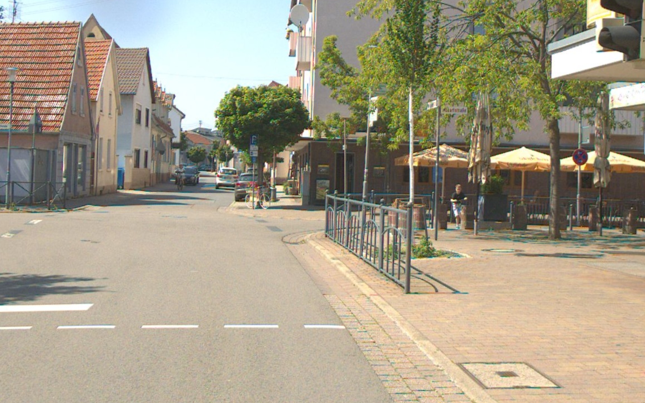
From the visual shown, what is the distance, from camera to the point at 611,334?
8.10 meters

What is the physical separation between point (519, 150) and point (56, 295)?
1047 inches

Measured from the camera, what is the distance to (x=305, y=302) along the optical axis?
1001cm

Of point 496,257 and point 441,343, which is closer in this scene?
point 441,343

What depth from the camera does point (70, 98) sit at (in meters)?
38.1

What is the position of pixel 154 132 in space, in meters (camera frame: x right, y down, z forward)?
(-12.87, -5.00, 67.77)

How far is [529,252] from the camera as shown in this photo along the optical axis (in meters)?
16.0

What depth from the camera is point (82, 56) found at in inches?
1603

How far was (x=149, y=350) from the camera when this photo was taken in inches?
288

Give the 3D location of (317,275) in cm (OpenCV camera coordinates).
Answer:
(-8, 101, 1285)

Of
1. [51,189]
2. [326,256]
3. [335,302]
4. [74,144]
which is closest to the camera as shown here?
[335,302]

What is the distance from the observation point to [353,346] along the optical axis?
24.6ft

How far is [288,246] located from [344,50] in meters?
22.9

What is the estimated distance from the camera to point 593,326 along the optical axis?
8.52m

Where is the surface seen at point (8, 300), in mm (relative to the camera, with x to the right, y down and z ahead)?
(-3642, 1091, 10259)

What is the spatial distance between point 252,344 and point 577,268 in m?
7.28

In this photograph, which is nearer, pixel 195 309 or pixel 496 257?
pixel 195 309

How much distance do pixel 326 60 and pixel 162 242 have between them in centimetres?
1854

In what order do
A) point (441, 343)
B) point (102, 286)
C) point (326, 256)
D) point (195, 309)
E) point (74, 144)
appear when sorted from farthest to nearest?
1. point (74, 144)
2. point (326, 256)
3. point (102, 286)
4. point (195, 309)
5. point (441, 343)

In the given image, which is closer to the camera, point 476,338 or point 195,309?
point 476,338

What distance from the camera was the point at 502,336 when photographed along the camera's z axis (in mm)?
8012

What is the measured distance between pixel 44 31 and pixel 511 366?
121 feet

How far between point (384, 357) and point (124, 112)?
51489 millimetres
